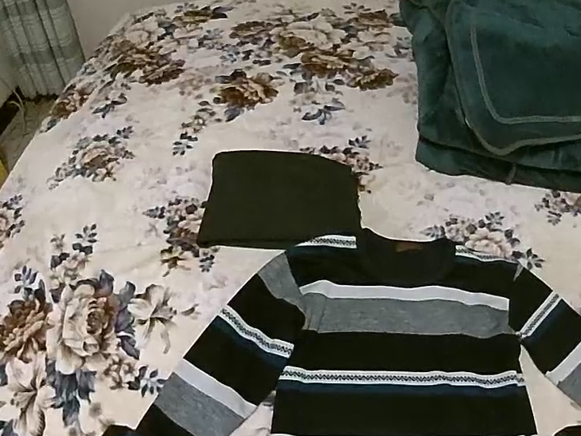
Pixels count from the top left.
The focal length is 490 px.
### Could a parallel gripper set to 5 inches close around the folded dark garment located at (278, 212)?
no

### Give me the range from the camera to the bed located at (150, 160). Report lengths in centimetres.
about 104.4 centimetres

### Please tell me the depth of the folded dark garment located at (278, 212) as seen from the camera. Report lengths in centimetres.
about 93.1 centimetres

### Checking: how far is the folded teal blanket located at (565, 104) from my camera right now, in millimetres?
about 897 millimetres

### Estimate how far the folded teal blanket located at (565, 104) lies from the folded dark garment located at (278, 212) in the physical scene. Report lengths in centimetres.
about 63.7 centimetres

